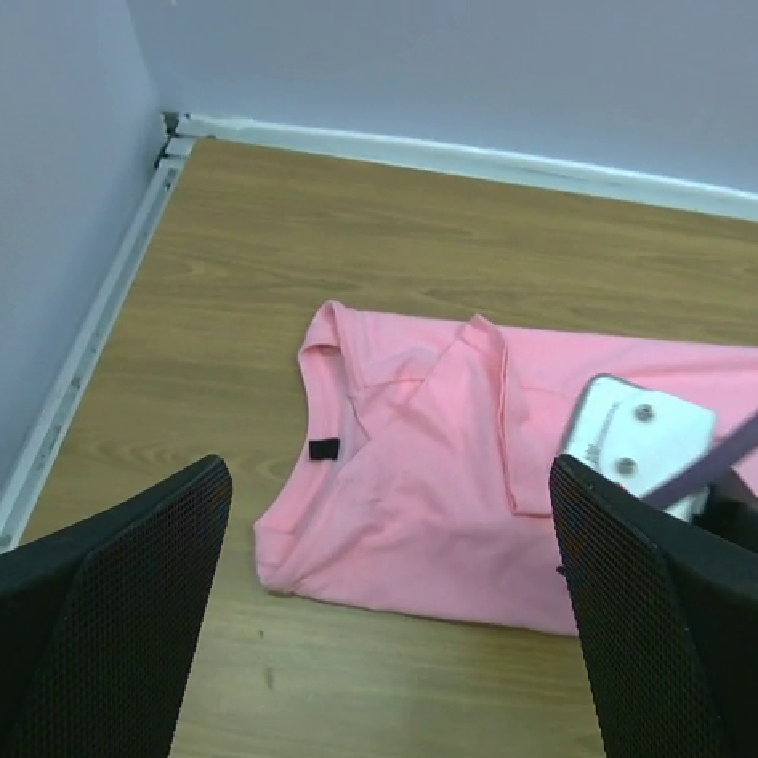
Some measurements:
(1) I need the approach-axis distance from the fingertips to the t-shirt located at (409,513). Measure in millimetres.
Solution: 118 mm
